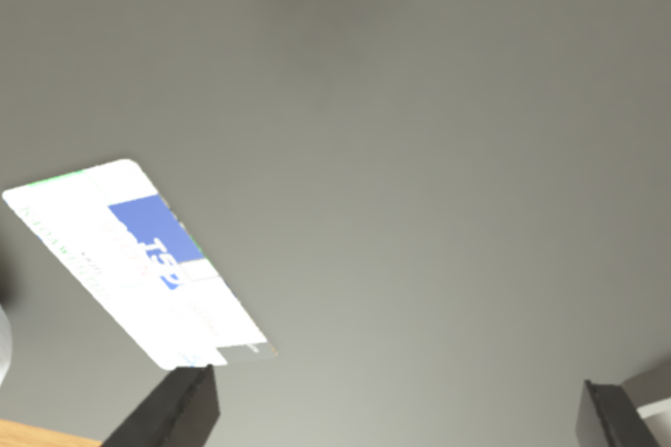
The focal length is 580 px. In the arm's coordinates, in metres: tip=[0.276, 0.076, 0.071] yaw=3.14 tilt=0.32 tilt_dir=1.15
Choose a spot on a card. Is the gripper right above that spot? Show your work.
Card: at (141, 265)
Spot straight below the gripper: (429, 265)
Gap right in the picture ≈ -0.095 m
Gap up in the picture ≈ -0.016 m
Picture right, in the arm's axes = (cos(yaw), sin(yaw)) = (cos(3.14), sin(3.14)) = (-1.000, 0.002)
Picture up, in the arm's axes = (-sin(yaw), cos(yaw)) = (-0.002, -1.000)
Move = gap right · picture right + gap up · picture up = -0.095 · (-1.000, 0.002) + (-0.016) · (-0.002, -1.000) = (0.095, 0.016) m
Target = tip + move = (0.276, 0.076) + (0.095, 0.016) = (0.371, 0.092) m
Distance to move = √(0.095² + 0.016²) = 0.096 m
Lined up (within 0.02 m)? 0.096 ≥ 0.02, so no
